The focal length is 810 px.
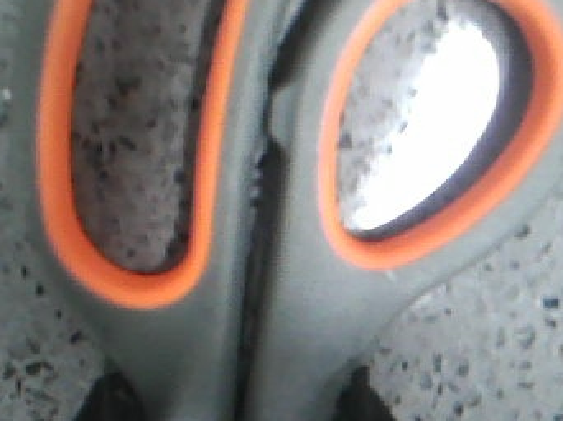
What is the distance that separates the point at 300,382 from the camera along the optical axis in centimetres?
11.0

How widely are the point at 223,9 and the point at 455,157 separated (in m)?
0.039

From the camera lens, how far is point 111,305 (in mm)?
108

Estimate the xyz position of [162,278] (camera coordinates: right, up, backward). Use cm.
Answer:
(-1.6, -0.9, -10.9)

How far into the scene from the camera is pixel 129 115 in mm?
116

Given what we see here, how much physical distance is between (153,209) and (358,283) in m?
0.032

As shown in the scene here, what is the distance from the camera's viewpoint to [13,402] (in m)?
0.123

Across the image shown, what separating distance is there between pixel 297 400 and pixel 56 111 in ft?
0.166

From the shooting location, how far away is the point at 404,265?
0.365ft

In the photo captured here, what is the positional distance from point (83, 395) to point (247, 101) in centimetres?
5.3

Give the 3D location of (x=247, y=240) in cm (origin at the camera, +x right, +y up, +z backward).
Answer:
(-0.5, -0.4, -11.0)

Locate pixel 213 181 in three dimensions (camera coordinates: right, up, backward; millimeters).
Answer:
(-9, 4, -106)

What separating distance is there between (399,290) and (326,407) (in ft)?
0.062

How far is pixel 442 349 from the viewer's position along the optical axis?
12.6cm

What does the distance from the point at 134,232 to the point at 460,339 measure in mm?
52

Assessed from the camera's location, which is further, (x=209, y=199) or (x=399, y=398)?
(x=399, y=398)

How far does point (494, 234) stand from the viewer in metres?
0.113

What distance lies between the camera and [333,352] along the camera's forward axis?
0.110 metres

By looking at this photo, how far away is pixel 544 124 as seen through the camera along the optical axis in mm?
111
